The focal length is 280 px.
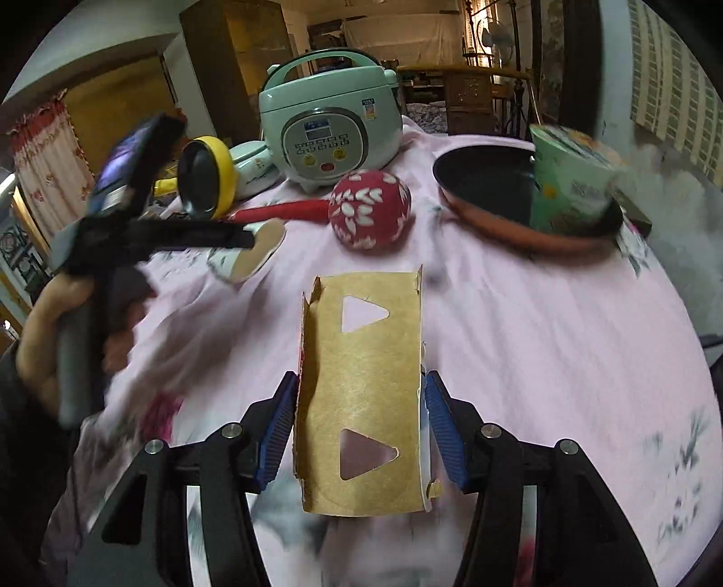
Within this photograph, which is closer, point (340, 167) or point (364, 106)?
point (364, 106)

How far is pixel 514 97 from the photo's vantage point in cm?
147.4

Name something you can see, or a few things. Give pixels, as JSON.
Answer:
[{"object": "floral curtain", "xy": [50, 172]}, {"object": "tall wooden cabinet", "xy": [240, 59]}]

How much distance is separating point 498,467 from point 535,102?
1179mm

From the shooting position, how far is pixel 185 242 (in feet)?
0.492

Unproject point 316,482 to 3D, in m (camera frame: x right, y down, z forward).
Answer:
(-0.019, 0.070, 0.095)

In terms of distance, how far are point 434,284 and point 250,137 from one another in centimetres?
232.8

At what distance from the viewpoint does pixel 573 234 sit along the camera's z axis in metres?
0.213

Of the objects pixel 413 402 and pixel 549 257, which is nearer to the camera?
pixel 413 402

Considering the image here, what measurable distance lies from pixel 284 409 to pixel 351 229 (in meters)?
0.190

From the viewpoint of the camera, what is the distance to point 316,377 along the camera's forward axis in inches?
4.85

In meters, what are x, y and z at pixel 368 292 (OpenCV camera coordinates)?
(0.003, -0.008, 0.147)

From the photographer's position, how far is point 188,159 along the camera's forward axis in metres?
0.363

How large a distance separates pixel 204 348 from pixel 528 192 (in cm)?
43.7

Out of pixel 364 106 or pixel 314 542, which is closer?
pixel 314 542

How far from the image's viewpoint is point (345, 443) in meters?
0.106

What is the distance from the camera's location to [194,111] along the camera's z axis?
1.590m

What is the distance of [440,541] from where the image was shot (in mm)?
109
